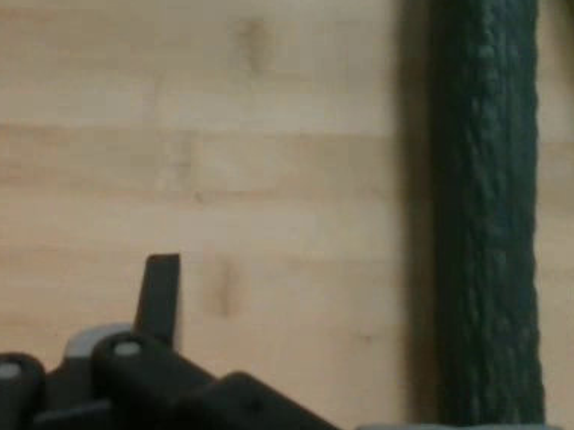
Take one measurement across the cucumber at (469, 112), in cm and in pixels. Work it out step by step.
Physical size ≈ 3.6 cm
Edges: (430, 112), (535, 112)
Size in the image = 535 - 430 = 105 px
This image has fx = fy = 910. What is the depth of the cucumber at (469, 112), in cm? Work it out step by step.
Depth = focal length * physical size / size in the image = 910 * 3.6 / 105 = 31.2 cm
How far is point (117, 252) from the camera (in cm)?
34.5
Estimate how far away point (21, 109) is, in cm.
35.6
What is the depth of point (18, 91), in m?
0.358
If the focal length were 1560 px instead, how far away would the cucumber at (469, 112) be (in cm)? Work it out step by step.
Depth = focal length * physical size / size in the image = 1560 * 3.6 / 105 = 53.5 cm
